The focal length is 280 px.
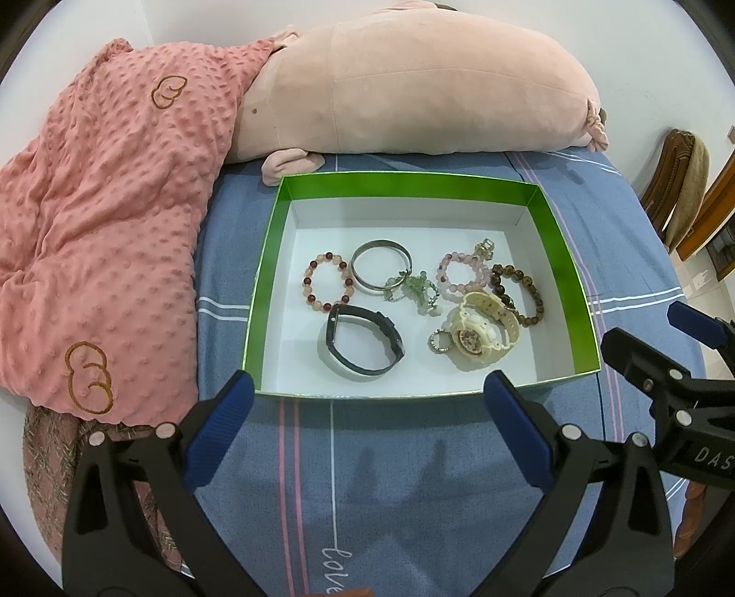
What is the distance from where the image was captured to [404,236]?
12.01 inches

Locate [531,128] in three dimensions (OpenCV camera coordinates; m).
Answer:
(0.234, -0.235, 0.303)

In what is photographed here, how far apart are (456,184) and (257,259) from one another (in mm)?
229

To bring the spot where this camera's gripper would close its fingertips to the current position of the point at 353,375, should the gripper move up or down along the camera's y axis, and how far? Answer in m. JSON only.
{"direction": "down", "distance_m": 0.038}

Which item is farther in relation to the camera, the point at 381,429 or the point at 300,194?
the point at 300,194

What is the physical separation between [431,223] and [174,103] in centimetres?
35.2

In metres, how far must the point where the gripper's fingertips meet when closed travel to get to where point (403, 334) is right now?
0.13

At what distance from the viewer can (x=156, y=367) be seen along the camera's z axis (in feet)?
0.60

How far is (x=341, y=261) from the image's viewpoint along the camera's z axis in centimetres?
28.4

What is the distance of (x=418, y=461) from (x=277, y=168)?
0.36 meters

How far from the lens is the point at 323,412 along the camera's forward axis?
8.98 inches

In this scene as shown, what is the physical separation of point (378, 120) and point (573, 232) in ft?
1.00

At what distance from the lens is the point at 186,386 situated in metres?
0.21

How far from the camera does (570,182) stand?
36.2cm

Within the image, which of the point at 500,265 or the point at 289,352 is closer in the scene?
the point at 289,352

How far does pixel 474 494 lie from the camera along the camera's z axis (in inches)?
7.41

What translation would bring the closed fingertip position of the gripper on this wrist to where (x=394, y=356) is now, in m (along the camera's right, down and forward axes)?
(0.024, 0.022, 0.115)

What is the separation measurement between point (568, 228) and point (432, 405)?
0.31 meters

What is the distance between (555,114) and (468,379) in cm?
39.1

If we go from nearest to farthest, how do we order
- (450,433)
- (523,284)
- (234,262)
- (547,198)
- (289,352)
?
1. (450,433)
2. (289,352)
3. (523,284)
4. (234,262)
5. (547,198)

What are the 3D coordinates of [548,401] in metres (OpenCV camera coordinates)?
(0.179, 0.107, 0.222)

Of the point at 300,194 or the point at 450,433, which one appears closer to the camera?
the point at 450,433

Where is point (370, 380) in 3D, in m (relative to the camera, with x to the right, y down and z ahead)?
(0.003, 0.076, 0.238)

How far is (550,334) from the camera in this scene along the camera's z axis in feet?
0.79

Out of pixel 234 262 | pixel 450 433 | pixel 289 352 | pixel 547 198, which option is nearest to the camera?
pixel 450 433

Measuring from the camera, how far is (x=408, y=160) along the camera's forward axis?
35.9 centimetres

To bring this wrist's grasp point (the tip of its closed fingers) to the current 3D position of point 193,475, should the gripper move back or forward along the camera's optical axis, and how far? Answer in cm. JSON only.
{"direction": "back", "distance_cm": 7.6}
